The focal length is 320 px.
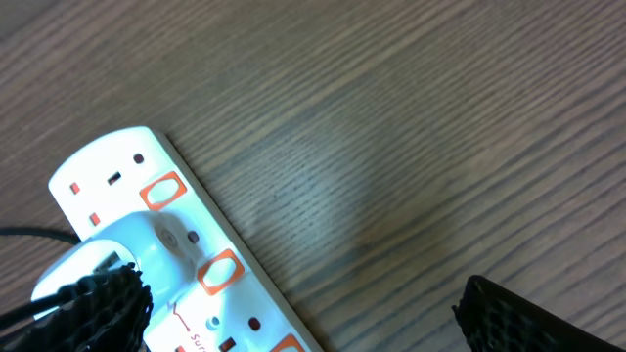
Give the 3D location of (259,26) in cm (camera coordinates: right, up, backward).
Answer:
(-3.3, 9.5, -20.4)

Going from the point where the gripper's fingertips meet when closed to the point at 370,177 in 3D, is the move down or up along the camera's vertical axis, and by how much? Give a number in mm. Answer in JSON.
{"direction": "up", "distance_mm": 33}

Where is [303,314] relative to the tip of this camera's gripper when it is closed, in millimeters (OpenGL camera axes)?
(-3, -44, -83)

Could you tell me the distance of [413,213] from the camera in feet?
0.588

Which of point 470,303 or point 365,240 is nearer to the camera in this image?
point 470,303

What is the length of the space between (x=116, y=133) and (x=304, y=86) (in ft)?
0.367

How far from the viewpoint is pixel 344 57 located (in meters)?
0.195

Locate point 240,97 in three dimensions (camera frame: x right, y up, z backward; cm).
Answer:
(-4.4, 4.9, -19.9)

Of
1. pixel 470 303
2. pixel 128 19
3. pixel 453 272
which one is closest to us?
pixel 470 303

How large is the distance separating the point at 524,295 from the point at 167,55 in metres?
0.257

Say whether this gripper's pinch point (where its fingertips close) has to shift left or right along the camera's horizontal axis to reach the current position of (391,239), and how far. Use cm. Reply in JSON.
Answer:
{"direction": "right", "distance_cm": 4.6}

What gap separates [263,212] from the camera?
0.617 ft

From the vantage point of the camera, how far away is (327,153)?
189mm

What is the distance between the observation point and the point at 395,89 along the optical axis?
189 mm

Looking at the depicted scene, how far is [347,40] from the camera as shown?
19.7 cm

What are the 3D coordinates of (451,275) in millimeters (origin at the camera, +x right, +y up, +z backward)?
(77, -55, -173)

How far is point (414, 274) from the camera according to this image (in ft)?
0.575

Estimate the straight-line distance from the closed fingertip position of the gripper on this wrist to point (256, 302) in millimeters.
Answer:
78

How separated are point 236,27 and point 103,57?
0.094 metres

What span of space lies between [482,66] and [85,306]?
0.698 ft

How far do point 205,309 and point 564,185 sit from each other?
0.665 ft

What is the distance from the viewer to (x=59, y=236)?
197 mm

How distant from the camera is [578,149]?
0.573 ft

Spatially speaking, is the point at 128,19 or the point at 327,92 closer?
the point at 327,92

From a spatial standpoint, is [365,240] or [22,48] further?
[22,48]

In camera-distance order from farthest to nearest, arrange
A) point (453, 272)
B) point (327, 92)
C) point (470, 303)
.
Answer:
point (327, 92) → point (453, 272) → point (470, 303)

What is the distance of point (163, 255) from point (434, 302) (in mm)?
140
